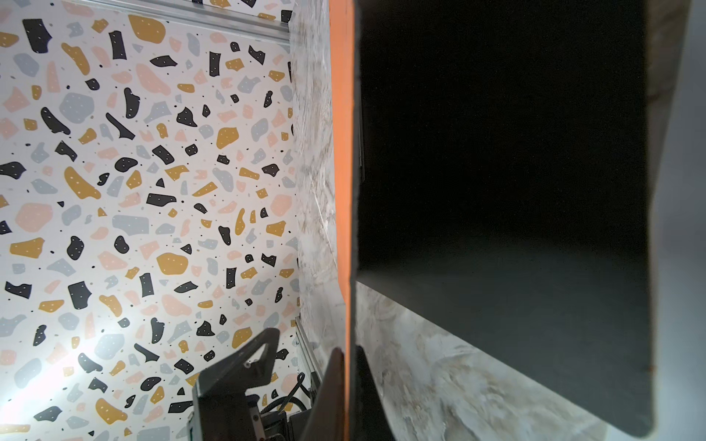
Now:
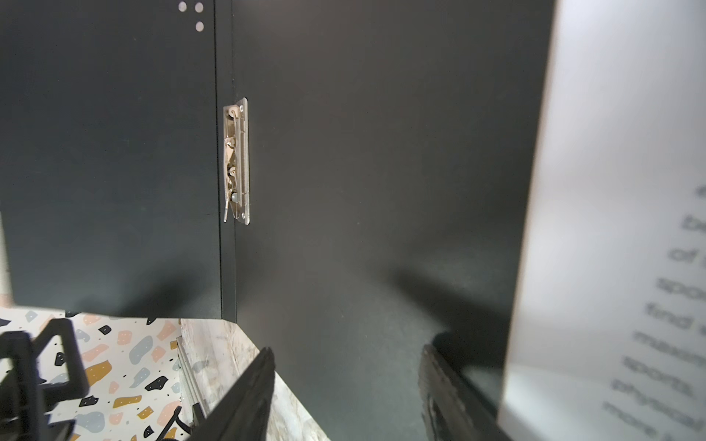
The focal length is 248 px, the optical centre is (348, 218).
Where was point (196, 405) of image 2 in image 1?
[313, 373]
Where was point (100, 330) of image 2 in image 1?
[246, 301]
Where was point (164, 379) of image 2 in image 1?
[286, 352]
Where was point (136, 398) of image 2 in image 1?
hidden
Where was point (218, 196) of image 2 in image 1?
hidden
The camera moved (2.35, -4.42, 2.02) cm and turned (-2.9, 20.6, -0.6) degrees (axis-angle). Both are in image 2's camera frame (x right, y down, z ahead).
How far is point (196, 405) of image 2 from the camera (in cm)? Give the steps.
Match in image 1: (313, 373)
Lens distortion: small, but non-square pixels can throw off triangulation
Depth ~ 45.5 cm
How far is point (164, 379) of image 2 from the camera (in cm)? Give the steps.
Match in image 1: (286, 352)
Lens distortion: small, but non-square pixels can throw off triangulation
Depth ~ 61.6 cm
